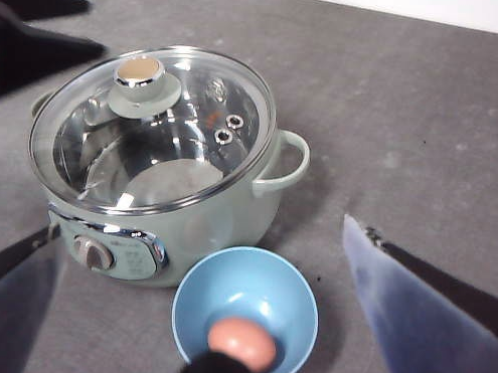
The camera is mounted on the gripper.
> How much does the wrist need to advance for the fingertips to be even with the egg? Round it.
Still 18 centimeters.
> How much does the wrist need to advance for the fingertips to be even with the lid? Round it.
Still 40 centimeters.
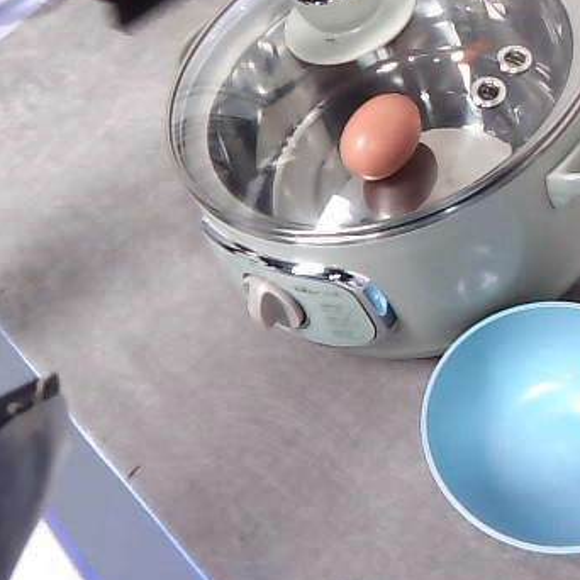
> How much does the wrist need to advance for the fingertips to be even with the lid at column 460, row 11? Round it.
Still 36 centimeters.
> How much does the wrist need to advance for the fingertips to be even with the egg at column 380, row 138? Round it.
Still 32 centimeters.
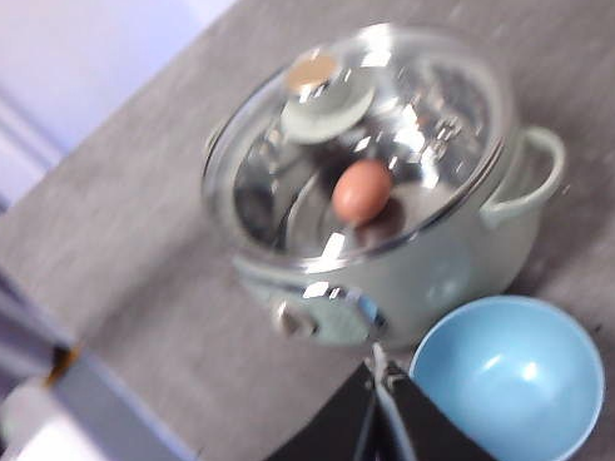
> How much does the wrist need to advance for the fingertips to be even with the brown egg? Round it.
Still 33 centimeters.
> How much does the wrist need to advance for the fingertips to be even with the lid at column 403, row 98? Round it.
Still 37 centimeters.
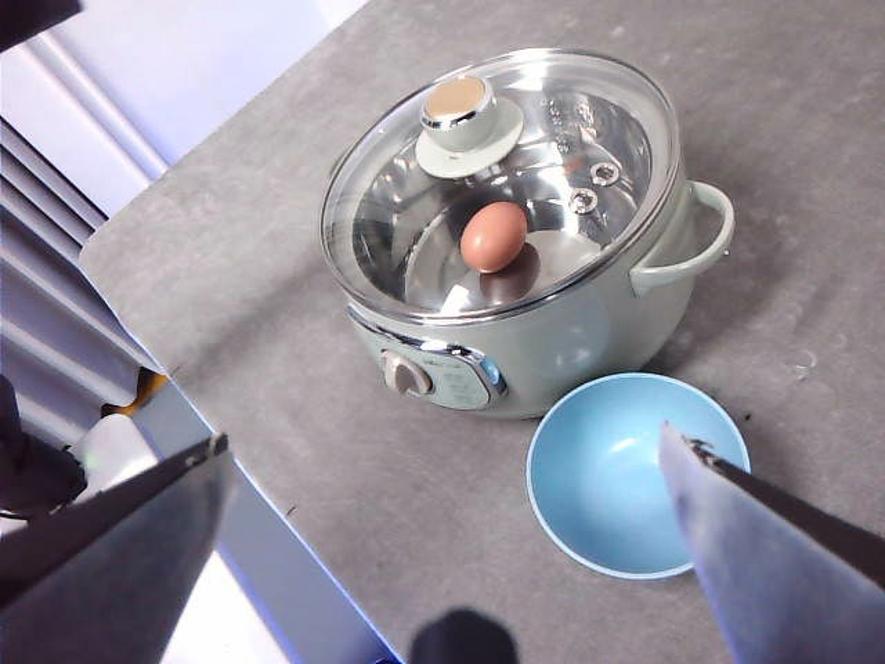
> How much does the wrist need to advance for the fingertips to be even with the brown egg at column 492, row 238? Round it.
Still 32 centimeters.
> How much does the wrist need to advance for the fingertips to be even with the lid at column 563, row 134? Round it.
Still 36 centimeters.
